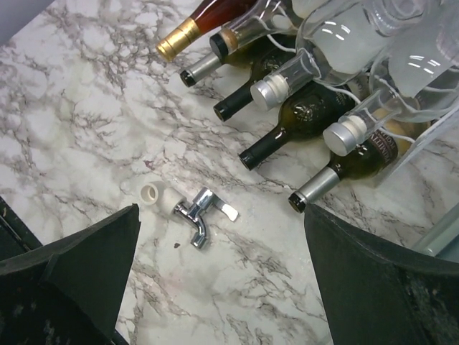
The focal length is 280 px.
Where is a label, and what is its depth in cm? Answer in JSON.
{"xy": [383, 141], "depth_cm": 35.0}
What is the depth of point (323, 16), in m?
0.322
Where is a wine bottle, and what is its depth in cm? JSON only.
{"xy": [212, 14], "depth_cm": 38.4}
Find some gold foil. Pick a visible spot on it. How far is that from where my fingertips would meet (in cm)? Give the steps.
Where the fingertips would meet: at (220, 211), depth ≈ 14.9 cm
Gold foil: at (187, 32), depth ≈ 38.4 cm
Ahead = object depth - fingertip depth = 38.4 - 14.9 = 23.5 cm
Right of the fingertips ≈ -5.5 cm
Down from the fingertips ≈ -21.4 cm
Total distance = sqrt(ahead^2 + right^2 + down^2) = sqrt(23.5^2 + (-5.5)^2 + (-21.4)^2) = 32.3 cm
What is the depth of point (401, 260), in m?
0.073
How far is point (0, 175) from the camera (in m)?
0.517
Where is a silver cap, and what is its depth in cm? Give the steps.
Position in the image: (340, 139)
Edge pixels: (329, 125), (349, 152)
Size in the image = sqrt((349 - 329)^2 + (152 - 125)^2) = 34 px
Actual size ≈ 3.2 cm
Depth = focal length * actual size / size in the image = 280 * 3.2 / 34 = 26.4 cm
